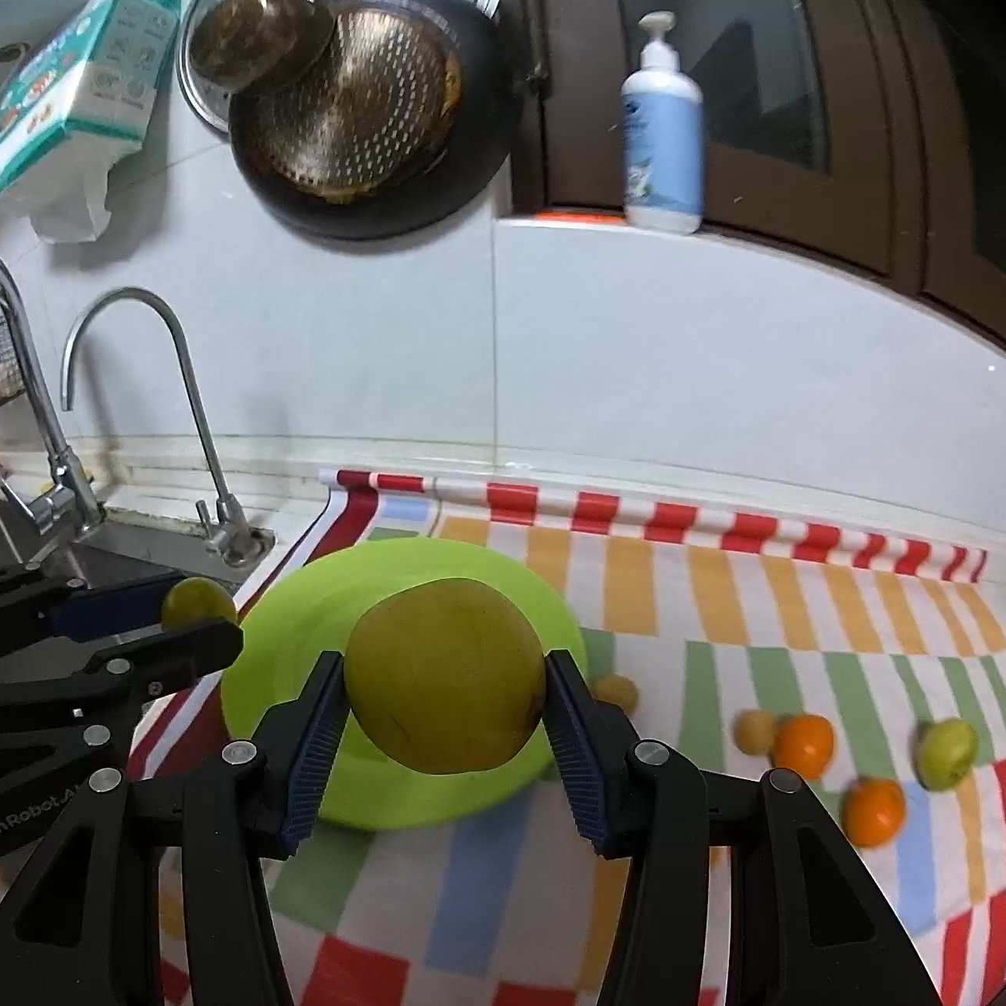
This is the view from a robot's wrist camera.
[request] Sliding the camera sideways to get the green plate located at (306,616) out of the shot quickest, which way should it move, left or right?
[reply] right
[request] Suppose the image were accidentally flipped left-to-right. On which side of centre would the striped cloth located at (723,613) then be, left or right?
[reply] left
